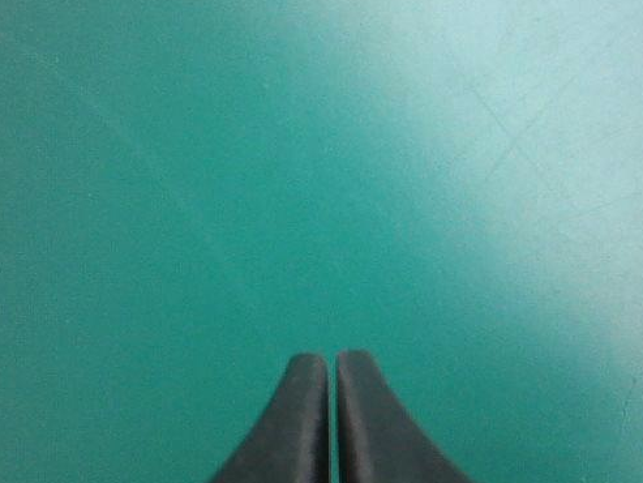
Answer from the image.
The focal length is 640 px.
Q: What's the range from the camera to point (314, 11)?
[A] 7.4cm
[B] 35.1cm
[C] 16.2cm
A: B
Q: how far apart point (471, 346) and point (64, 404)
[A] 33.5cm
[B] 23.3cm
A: B
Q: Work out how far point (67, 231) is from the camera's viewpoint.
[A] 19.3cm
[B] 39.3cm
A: B
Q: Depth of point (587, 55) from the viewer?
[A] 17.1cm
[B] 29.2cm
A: B
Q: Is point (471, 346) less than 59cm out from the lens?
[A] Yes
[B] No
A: A
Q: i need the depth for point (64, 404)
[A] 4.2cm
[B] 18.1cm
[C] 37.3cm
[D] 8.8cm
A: C
